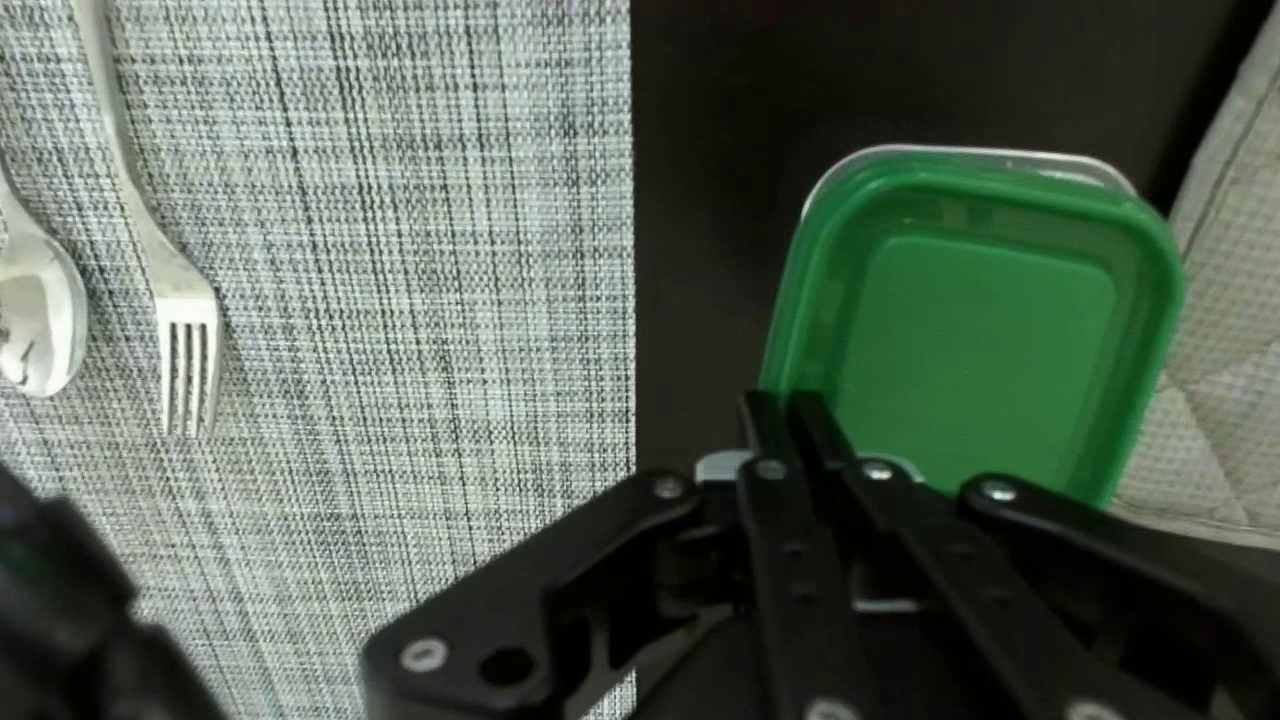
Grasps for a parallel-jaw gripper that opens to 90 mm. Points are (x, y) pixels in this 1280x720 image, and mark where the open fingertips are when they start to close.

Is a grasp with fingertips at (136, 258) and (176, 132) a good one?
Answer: No

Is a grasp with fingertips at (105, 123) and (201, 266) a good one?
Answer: No

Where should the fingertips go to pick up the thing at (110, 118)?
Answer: [[97, 167], [196, 173]]

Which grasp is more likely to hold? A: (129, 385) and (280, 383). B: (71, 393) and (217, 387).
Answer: A

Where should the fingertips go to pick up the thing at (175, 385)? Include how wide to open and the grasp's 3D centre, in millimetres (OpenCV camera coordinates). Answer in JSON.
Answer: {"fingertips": [[156, 373], [244, 369]], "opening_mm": 33, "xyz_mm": [-156, 3, 257]}

